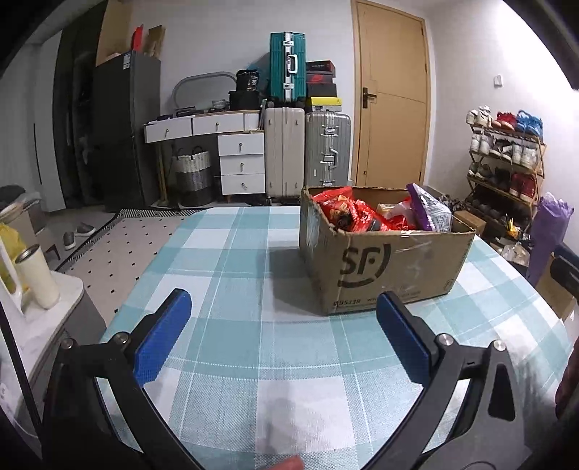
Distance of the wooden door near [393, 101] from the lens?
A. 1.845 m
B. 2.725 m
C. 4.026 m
A. 1.845 m
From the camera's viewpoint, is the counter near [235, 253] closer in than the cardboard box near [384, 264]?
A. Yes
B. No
B. No
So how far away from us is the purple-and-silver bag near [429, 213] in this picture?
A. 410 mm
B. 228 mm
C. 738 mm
B. 228 mm
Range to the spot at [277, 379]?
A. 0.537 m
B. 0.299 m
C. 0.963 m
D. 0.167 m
D. 0.167 m
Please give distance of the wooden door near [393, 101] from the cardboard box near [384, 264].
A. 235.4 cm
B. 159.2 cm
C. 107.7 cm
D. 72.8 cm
A. 235.4 cm
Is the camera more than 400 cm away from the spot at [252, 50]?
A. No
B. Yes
A. No
